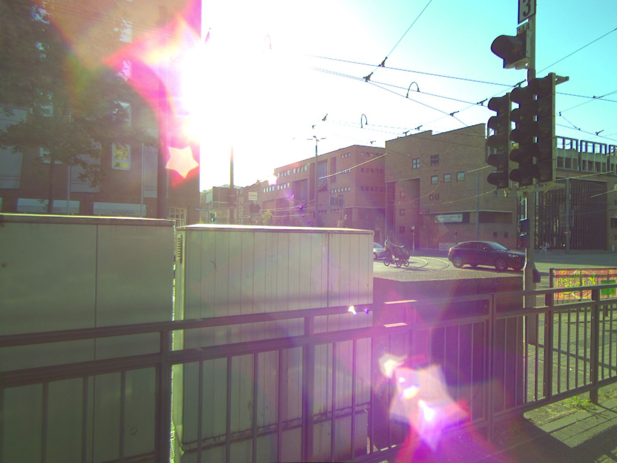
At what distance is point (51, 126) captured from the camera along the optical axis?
528 inches

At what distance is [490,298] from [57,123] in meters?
14.8

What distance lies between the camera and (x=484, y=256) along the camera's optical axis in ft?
68.2

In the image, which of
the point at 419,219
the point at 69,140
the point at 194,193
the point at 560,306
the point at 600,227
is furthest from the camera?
the point at 600,227

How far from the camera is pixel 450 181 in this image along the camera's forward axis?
6557 centimetres

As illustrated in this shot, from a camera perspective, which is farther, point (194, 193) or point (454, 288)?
point (194, 193)

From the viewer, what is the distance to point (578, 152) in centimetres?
7068

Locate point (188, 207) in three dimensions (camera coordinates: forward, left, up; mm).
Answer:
(27812, 8690, 1682)

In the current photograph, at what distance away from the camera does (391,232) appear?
69197 mm

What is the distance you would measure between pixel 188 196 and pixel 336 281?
17.6 meters

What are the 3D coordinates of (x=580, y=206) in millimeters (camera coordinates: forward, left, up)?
(66035, -48100, 4227)

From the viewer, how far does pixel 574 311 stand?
7939 millimetres

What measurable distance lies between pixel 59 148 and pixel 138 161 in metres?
16.0

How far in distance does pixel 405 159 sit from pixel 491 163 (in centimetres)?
7070

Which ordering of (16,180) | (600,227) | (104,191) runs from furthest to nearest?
(600,227) → (104,191) → (16,180)

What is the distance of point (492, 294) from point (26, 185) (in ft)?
85.5

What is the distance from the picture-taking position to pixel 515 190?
5558 millimetres

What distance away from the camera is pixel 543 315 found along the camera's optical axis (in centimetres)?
764

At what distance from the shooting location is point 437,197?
67778mm

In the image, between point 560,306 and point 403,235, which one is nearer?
point 560,306

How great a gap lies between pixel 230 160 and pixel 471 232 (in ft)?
149

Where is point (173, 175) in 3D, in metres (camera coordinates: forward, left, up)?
(27.37, 9.61, 3.85)

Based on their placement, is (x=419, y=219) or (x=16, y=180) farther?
(x=419, y=219)
